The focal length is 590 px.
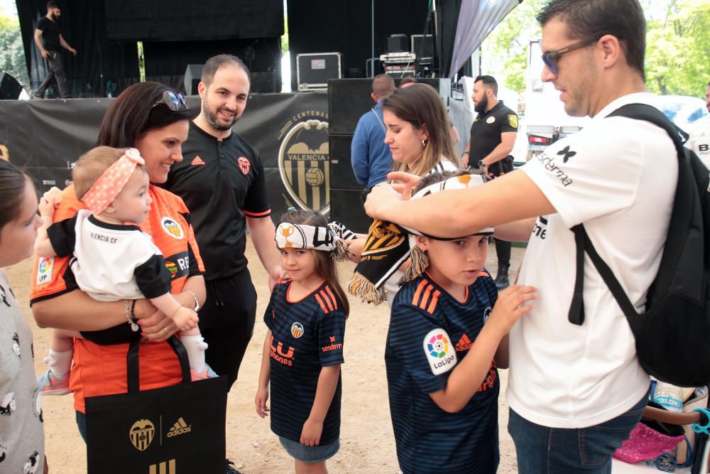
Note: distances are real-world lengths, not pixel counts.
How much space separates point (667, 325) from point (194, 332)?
1.51m

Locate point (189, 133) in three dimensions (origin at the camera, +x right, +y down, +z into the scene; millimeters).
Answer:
(-781, -487, 2814)

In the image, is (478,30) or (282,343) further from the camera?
(478,30)

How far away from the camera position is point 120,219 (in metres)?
1.84

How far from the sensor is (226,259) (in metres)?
2.78

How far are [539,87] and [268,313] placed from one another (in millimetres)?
11741

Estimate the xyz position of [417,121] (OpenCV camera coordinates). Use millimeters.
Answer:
(272, -504, 2605)

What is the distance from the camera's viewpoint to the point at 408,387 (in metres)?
1.82

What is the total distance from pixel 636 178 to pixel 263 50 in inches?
547

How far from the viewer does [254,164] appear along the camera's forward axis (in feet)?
9.75

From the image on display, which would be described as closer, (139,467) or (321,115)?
(139,467)

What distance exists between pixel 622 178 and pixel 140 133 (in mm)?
1590

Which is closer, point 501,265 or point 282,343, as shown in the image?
point 282,343

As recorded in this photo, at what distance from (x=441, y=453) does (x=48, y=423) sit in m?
2.91

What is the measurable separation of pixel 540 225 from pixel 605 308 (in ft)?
0.91

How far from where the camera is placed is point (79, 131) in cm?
901

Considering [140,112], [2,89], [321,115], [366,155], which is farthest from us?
[2,89]

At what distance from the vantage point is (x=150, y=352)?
1945mm

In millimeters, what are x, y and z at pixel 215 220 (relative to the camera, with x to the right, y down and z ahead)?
(-649, -76, 2766)

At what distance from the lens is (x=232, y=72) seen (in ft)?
9.41

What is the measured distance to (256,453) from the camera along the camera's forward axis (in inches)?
131

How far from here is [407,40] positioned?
33.4 feet

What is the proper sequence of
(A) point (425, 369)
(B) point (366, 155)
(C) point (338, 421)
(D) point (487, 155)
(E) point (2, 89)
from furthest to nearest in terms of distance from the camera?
(E) point (2, 89)
(D) point (487, 155)
(B) point (366, 155)
(C) point (338, 421)
(A) point (425, 369)
